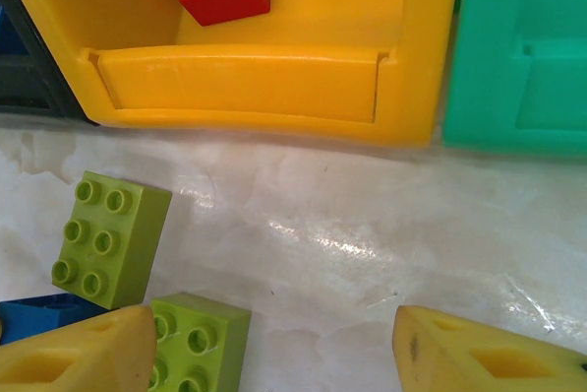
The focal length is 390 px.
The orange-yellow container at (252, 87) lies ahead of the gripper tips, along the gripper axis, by 2 inches.
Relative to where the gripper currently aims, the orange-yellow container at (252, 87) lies 0 inches to the left and 2 inches up.
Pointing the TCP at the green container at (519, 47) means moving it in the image up.
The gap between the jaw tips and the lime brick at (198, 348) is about 2 inches.
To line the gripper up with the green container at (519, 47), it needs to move 2 inches to the right.
